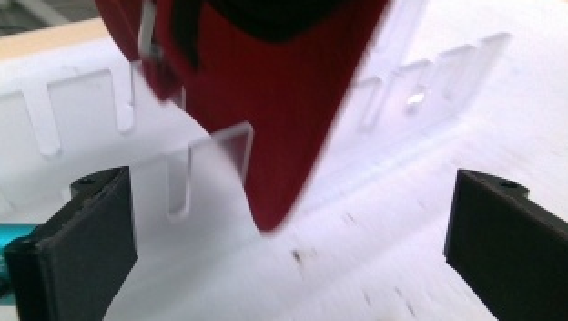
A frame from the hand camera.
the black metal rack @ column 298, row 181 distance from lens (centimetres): not in view
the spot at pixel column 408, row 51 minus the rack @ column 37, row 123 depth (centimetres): 18.8
